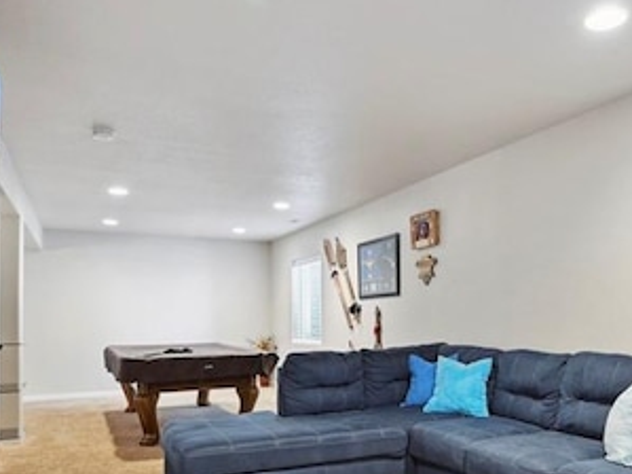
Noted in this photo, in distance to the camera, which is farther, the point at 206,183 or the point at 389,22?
the point at 206,183

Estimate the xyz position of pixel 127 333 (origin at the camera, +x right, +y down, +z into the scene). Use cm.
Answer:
(-269, 143, 854)

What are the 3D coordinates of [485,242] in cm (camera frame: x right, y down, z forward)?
(134, 5, 448)

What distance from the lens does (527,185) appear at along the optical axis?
4106 mm

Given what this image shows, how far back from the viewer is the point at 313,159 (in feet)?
15.7

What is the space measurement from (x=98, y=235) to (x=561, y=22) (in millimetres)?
7362

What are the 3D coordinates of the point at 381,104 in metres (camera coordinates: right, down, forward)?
(0.41, -0.78, 3.61)

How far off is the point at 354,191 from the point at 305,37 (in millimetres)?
3135

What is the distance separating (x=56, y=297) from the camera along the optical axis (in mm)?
8257

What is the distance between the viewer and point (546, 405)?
332 centimetres

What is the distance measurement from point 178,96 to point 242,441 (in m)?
1.98

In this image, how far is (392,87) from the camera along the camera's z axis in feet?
11.0

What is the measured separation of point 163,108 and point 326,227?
3.88 m

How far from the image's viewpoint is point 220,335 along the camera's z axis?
9.13 m

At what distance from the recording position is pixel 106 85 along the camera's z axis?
134 inches

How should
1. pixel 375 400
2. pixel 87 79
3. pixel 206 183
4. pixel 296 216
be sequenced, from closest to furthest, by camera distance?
pixel 87 79 < pixel 375 400 < pixel 206 183 < pixel 296 216

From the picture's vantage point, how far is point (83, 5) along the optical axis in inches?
102

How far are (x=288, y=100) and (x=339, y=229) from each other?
3564 mm

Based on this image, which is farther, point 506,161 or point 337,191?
point 337,191

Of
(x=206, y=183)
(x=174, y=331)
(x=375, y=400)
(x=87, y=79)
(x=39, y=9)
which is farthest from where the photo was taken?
(x=174, y=331)

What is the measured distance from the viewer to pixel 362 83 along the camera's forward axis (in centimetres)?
332

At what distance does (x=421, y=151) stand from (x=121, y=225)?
4863 mm

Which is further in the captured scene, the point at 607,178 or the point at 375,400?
the point at 375,400
